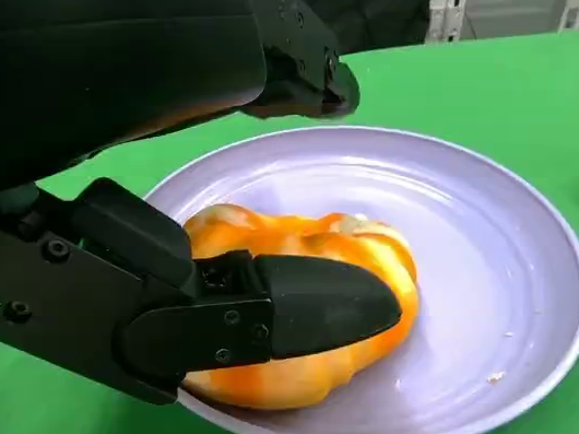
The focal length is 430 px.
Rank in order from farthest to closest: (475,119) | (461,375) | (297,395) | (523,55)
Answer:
(523,55) > (475,119) > (461,375) > (297,395)

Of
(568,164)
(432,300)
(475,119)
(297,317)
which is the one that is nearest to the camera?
(297,317)

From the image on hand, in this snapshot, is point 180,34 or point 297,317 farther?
point 297,317

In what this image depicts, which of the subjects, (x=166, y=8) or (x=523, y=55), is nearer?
(x=166, y=8)

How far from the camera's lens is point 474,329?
171mm

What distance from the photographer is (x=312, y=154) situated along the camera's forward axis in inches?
10.64

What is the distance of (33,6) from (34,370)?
15.6cm

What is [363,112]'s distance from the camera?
356 millimetres

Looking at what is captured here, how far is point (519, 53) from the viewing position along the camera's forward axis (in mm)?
466

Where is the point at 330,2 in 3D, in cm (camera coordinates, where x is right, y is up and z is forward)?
(8.1, 43.0, 85.5)

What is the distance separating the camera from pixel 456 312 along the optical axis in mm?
179

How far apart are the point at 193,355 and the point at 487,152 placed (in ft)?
0.856

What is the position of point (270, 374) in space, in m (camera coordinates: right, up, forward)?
(-0.006, -0.046, 0.126)

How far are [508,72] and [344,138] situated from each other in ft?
0.813

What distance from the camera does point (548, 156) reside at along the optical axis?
0.283 meters

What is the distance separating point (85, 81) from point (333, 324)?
0.255 ft

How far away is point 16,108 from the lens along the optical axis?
0.056 m

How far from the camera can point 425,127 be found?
32.7cm

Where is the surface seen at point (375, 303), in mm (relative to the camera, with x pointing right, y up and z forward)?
(23, -23, 115)

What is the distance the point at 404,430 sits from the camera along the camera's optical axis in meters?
0.136

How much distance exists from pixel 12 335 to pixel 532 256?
196mm

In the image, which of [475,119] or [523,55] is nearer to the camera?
[475,119]

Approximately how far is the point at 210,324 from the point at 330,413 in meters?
0.074
